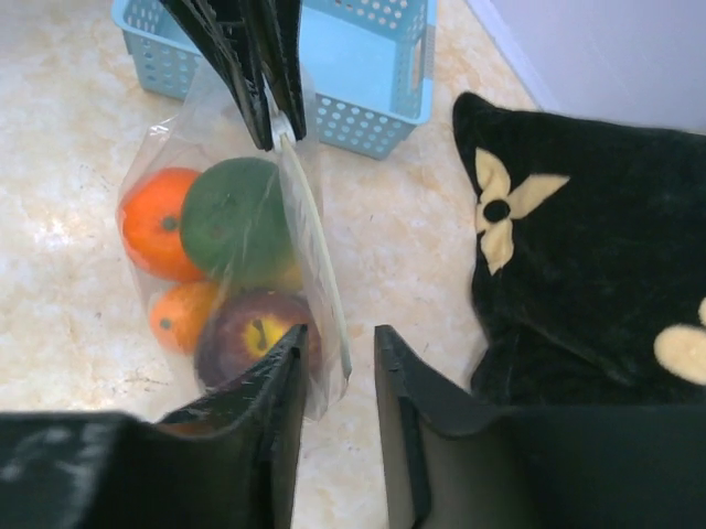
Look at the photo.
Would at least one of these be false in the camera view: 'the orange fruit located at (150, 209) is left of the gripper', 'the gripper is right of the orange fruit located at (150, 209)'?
No
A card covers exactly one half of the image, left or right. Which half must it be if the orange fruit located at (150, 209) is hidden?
Left
